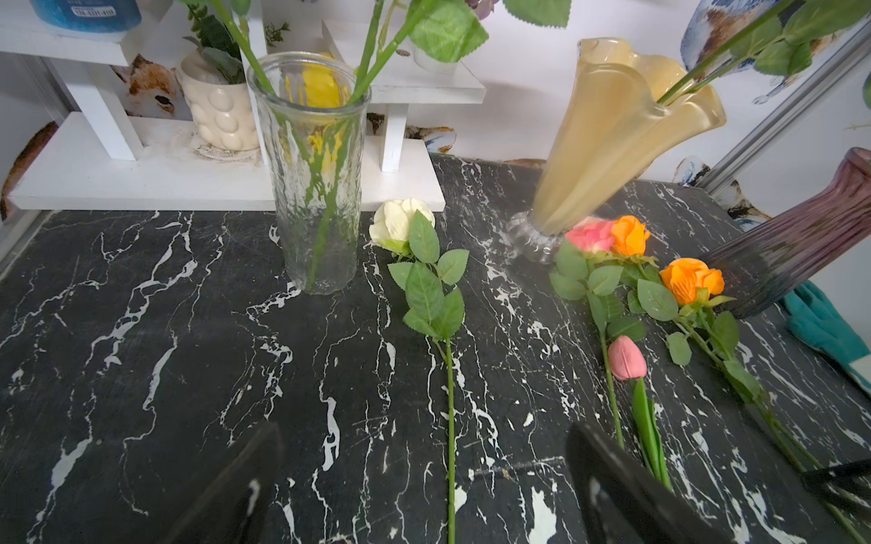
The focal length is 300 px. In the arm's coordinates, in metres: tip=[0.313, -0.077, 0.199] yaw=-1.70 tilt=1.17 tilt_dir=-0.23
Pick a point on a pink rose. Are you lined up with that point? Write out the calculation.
Pink rose: at (591, 236)
Spot straight below the gripper: (369, 495)
Gap right in the image ≈ 0.273 m
Gap up in the image ≈ 0.281 m
Image right, in the arm's axes = (cos(yaw), sin(yaw)) = (cos(-1.70), sin(-1.70)) = (-0.129, -0.992)
Image up, in the arm's axes = (-sin(yaw), cos(yaw)) = (0.992, -0.129)
Move = gap right × image right + gap up × image up = 0.273 × (-0.129, -0.992) + 0.281 × (0.992, -0.129) = (0.244, -0.307) m
Target = tip + move = (0.313, -0.077) + (0.244, -0.307) = (0.557, -0.384) m
Distance to move = √(0.244² + (-0.307)²) = 0.392 m
Lined up (within 0.02 m)? 0.392 ≥ 0.02, so no
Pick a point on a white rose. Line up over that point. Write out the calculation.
White rose: at (388, 231)
Spot straight below the gripper: (369, 495)
Gap right in the image ≈ -0.008 m, ignoring height (the point only appears right of the landing spot because of the viewpoint)
Gap up in the image ≈ 0.242 m
Image right, in the arm's axes = (cos(yaw), sin(yaw)) = (cos(-1.70), sin(-1.70)) = (-0.129, -0.992)
Image up, in the arm's axes = (-sin(yaw), cos(yaw)) = (0.992, -0.129)
Move = gap right × image right + gap up × image up = -0.008 × (-0.129, -0.992) + 0.242 × (0.992, -0.129) = (0.241, -0.023) m
Target = tip + move = (0.313, -0.077) + (0.241, -0.023) = (0.554, -0.100) m
Distance to move = √(0.241² + (-0.023)²) = 0.242 m
Already lined up (within 0.02 m)? 0.242 ≥ 0.02, so no
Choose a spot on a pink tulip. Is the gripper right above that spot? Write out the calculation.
Pink tulip: at (624, 354)
Spot straight below the gripper: (369, 495)
Gap right in the image ≈ 0.263 m
Gap up in the image ≈ 0.122 m
Image right, in the arm's axes = (cos(yaw), sin(yaw)) = (cos(-1.70), sin(-1.70)) = (-0.129, -0.992)
Image up, in the arm's axes = (-sin(yaw), cos(yaw)) = (0.992, -0.129)
Move = gap right × image right + gap up × image up = 0.263 × (-0.129, -0.992) + 0.122 × (0.992, -0.129) = (0.087, -0.277) m
Target = tip + move = (0.313, -0.077) + (0.087, -0.277) = (0.400, -0.354) m
Distance to move = √(0.087² + (-0.277)²) = 0.290 m
Lined up (within 0.02 m)? 0.290 ≥ 0.02, so no
